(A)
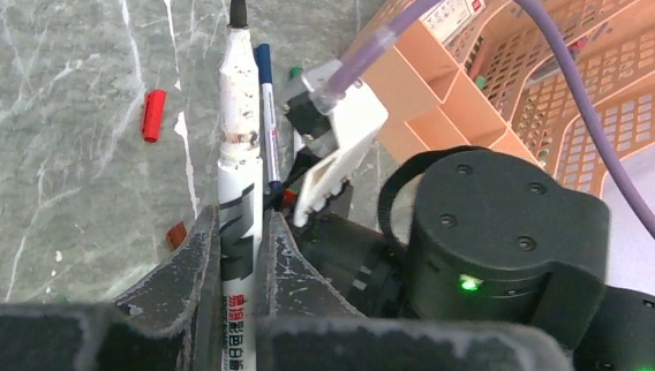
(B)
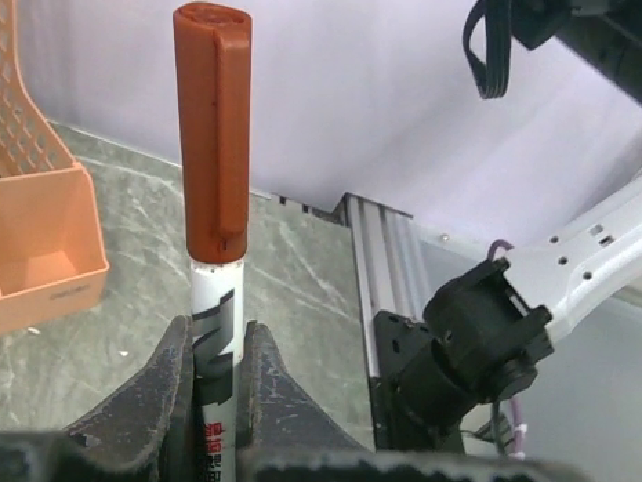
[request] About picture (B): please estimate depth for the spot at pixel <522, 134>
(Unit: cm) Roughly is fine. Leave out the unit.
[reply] 70
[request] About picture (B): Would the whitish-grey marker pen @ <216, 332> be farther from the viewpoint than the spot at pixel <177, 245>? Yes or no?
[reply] No
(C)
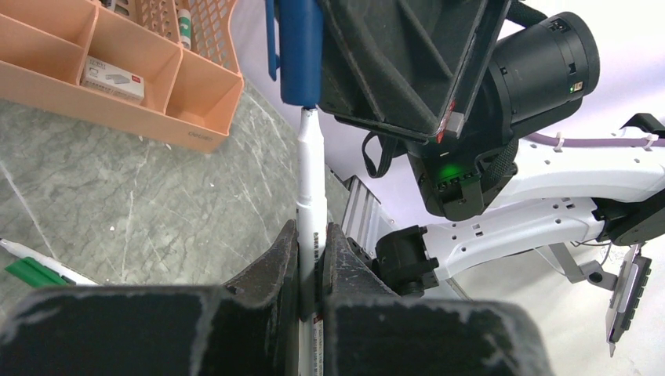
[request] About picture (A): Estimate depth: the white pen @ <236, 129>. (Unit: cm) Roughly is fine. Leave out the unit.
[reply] 10
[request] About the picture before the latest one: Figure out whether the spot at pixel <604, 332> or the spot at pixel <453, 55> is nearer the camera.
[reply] spot at pixel <453, 55>
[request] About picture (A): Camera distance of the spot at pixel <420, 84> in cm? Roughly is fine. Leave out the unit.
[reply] 46
